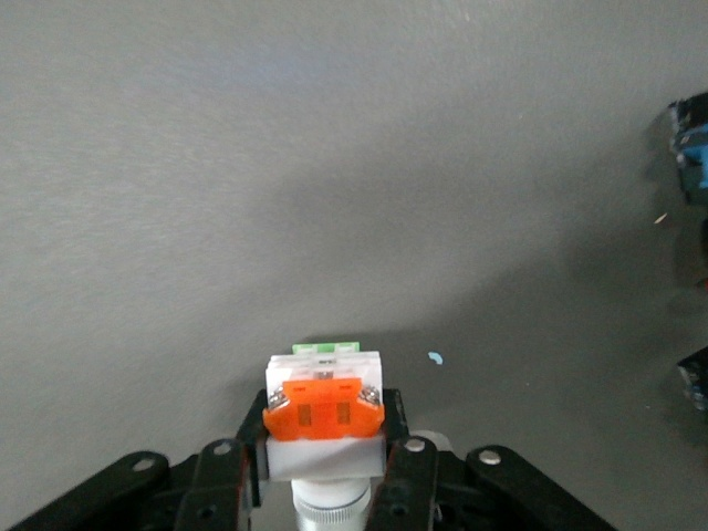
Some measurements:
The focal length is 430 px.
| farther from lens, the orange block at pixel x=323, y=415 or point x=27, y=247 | point x=27, y=247 |
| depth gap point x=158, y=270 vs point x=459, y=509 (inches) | 2.1 |
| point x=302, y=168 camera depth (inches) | 6.1 |
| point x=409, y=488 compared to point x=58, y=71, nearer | point x=409, y=488 |
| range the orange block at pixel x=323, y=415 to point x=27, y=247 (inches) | 4.8 |
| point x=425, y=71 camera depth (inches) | 6.0 |
